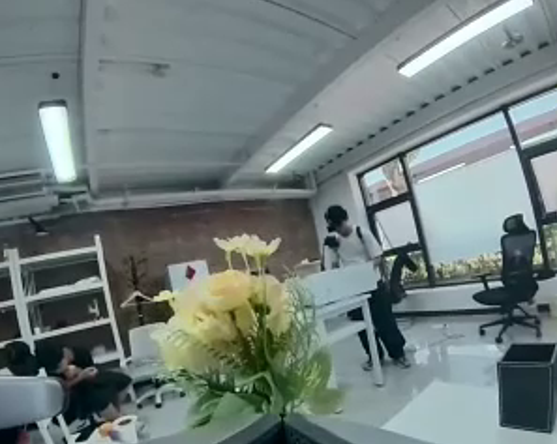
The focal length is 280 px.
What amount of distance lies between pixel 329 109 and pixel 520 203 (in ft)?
8.567

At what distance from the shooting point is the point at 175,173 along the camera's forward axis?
404.2 centimetres

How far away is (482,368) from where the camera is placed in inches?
69.02

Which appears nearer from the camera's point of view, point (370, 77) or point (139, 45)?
point (139, 45)

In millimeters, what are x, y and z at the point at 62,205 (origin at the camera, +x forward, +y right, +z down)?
(3244, -2806, -311)

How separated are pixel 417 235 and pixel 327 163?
2064mm

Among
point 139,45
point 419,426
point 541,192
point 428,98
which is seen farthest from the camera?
point 428,98

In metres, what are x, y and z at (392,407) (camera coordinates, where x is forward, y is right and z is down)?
(1.642, 0.818, 1.288)

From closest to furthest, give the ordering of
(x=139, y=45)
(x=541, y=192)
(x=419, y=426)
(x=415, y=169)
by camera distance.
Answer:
(x=419, y=426) → (x=139, y=45) → (x=541, y=192) → (x=415, y=169)

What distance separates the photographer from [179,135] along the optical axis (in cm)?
315.8

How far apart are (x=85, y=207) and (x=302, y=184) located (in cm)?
373.3

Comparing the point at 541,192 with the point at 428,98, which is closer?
the point at 541,192

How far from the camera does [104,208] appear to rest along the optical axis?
11.401ft

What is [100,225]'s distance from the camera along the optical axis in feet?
11.740

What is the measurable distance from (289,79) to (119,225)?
2905mm

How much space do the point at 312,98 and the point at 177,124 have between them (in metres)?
1.416

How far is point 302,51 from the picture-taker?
2.336 metres

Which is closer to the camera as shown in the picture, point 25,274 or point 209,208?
point 25,274

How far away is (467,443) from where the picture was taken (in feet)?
1.022

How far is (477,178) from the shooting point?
3342 millimetres

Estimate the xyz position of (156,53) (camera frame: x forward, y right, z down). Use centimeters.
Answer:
(196.5, -90.7, -129.9)

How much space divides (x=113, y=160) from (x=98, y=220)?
0.948 m

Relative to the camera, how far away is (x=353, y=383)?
86.68 inches
